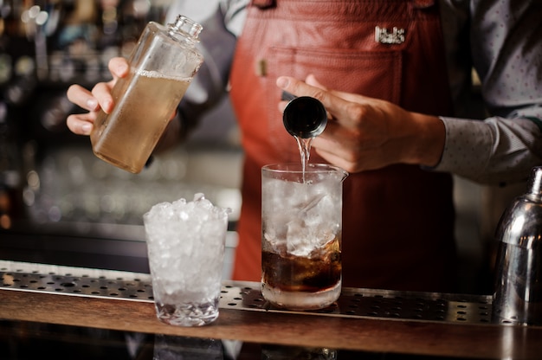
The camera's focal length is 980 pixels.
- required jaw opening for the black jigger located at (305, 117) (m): 0.044
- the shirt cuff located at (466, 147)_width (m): 0.072
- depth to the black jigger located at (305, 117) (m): 1.051
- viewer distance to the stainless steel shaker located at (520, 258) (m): 1.013
